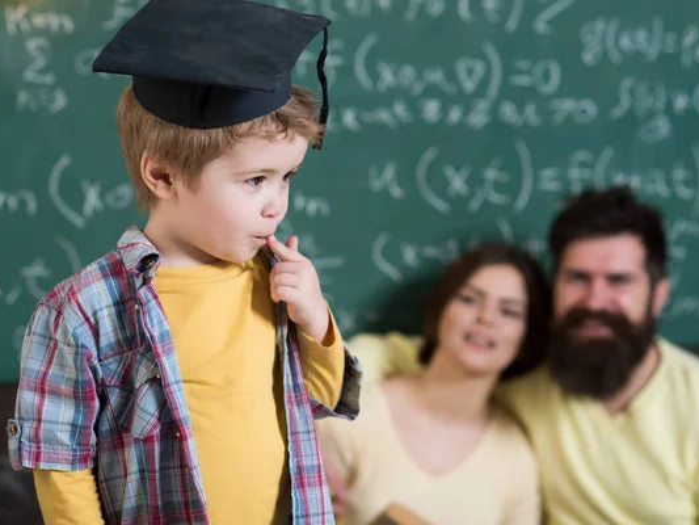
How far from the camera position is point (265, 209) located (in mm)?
1039

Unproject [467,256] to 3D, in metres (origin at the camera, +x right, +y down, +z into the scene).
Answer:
(0.29, -0.01, 2.12)

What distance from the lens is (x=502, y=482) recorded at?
2025mm

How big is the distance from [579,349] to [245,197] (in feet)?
3.96

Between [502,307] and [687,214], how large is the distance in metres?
0.69

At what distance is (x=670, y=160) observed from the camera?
230 cm

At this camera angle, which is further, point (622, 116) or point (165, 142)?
point (622, 116)

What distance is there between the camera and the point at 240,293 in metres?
1.13

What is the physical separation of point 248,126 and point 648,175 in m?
1.59

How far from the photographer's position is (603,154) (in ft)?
7.43

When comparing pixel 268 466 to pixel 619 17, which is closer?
pixel 268 466

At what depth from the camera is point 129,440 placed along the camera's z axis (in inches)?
42.8

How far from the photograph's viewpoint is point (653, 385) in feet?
6.63

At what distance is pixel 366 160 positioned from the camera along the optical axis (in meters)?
2.15

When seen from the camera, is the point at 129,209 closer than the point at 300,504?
No

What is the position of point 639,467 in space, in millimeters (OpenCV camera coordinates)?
(669, 474, 1974)

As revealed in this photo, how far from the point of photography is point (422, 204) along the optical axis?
221cm

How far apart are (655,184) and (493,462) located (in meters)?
0.88

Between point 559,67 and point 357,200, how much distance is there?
62cm

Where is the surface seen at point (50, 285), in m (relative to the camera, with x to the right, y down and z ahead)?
(-0.72, 0.06, 2.06)

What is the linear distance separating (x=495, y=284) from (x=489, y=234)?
26 cm
